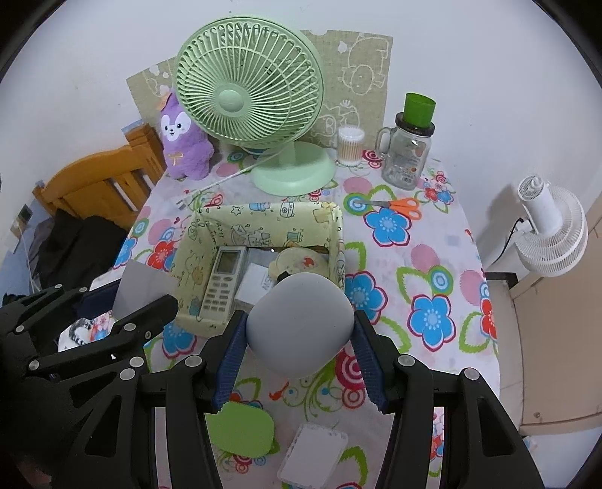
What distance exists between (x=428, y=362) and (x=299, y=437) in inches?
7.55

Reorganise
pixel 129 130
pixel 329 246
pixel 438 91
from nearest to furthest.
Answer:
1. pixel 329 246
2. pixel 438 91
3. pixel 129 130

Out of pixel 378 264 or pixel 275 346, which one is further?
pixel 378 264

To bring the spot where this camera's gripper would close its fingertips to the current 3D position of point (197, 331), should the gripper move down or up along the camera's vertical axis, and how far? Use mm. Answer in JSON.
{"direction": "down", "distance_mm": 51}

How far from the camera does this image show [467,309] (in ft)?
0.932

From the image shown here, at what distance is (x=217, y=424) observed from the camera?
227 millimetres

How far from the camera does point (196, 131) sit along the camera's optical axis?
40.6cm

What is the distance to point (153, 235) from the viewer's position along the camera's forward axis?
0.409 m

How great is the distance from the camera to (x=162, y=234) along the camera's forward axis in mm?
408

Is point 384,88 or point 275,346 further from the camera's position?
point 384,88

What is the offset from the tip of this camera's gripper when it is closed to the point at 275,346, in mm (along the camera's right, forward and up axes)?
(-12, -24, -6)

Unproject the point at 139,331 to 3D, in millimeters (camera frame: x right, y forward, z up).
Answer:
(-88, 101, -41)

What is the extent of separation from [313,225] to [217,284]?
155mm

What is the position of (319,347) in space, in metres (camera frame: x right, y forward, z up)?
(0.010, 0.104, -0.042)

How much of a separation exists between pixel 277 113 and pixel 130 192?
26.14 inches

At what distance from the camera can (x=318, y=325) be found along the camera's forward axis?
107 millimetres

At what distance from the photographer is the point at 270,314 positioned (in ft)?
0.360

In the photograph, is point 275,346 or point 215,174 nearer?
point 275,346

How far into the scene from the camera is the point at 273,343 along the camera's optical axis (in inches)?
4.16

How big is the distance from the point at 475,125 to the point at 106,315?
0.912 meters

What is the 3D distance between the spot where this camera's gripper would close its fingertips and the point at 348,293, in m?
0.202

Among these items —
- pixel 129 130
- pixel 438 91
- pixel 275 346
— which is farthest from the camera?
pixel 129 130

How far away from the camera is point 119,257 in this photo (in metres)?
0.390

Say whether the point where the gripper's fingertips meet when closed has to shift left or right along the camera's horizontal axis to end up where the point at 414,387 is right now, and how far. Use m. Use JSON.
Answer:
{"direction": "right", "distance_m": 0.036}

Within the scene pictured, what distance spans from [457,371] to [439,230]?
0.805 feet

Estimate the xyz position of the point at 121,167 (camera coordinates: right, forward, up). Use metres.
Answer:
(-0.544, 0.514, 0.274)

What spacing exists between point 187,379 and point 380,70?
53.4 centimetres
